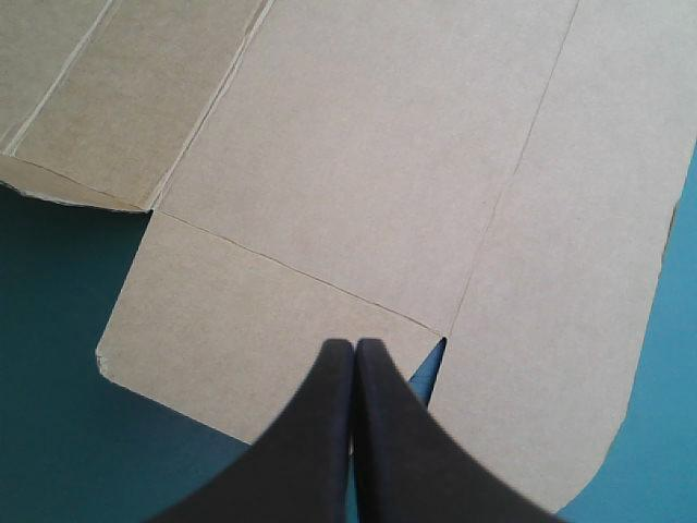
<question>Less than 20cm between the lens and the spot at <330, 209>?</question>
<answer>nope</answer>
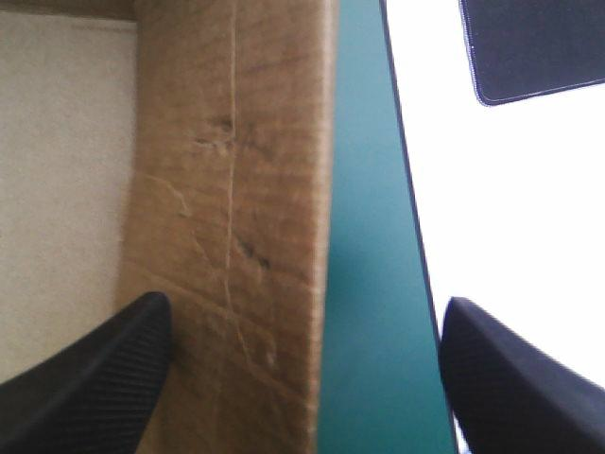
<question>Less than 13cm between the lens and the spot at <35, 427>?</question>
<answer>yep</answer>
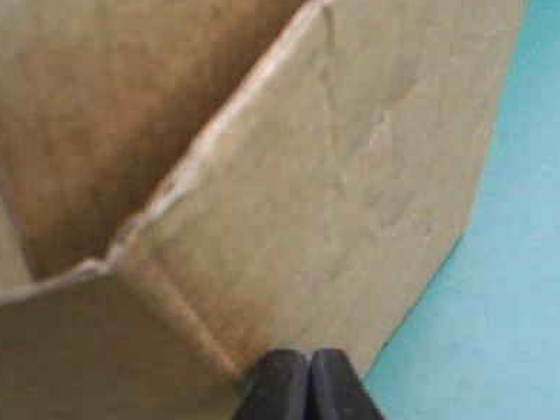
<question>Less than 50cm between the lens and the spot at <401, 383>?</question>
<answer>yep</answer>
